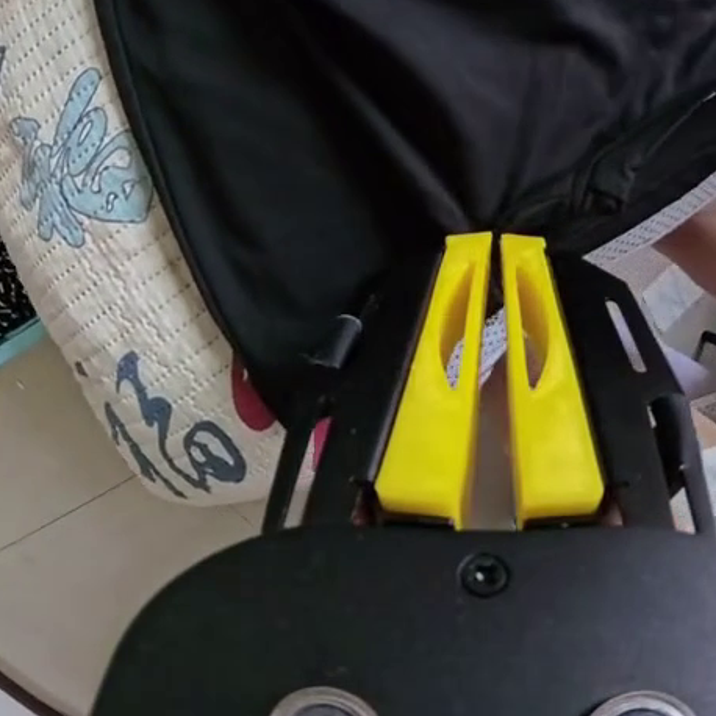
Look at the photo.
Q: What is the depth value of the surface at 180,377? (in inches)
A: About 9.0 inches.
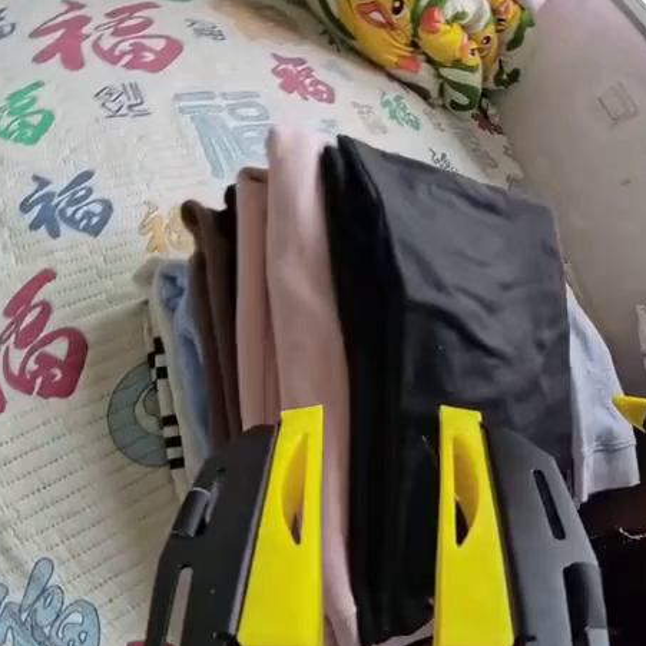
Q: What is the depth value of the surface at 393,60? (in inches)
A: About 30.4 inches.
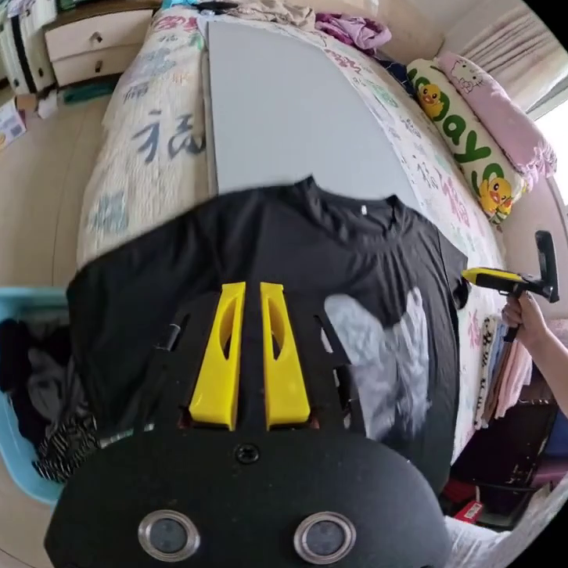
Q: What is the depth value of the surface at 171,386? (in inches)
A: About 2.5 inches.
